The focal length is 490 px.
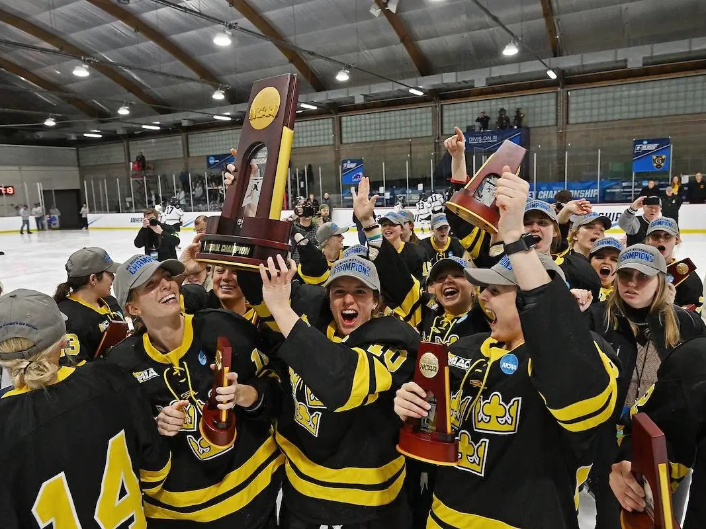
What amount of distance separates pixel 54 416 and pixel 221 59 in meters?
20.4

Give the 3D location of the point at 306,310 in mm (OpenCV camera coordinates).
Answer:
(-217, 217, 2304)

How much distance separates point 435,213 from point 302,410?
4198 millimetres

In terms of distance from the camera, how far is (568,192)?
5283 mm

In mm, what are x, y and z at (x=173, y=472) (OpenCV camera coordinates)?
(-696, 806, 1907)

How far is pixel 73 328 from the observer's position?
2.81 m

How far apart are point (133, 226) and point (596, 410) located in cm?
2398

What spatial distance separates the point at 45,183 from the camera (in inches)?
1153

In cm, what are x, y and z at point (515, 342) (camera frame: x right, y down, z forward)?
(54, 26, 161)

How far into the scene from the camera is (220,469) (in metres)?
1.93

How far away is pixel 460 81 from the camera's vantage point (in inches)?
676

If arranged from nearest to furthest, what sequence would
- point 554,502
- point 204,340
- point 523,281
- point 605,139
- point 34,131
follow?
point 523,281
point 554,502
point 204,340
point 605,139
point 34,131

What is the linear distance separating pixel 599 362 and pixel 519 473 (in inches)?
21.5

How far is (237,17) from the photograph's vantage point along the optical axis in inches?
647

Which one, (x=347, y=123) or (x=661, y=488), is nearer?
(x=661, y=488)

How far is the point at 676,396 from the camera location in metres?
1.26

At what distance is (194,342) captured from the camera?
1.99 meters

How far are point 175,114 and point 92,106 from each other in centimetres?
531

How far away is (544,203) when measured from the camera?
9.79 ft

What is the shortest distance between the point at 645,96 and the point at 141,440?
19102 millimetres

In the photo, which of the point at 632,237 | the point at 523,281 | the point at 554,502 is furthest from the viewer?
the point at 632,237

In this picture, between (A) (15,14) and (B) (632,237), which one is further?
(A) (15,14)

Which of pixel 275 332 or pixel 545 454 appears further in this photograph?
pixel 275 332
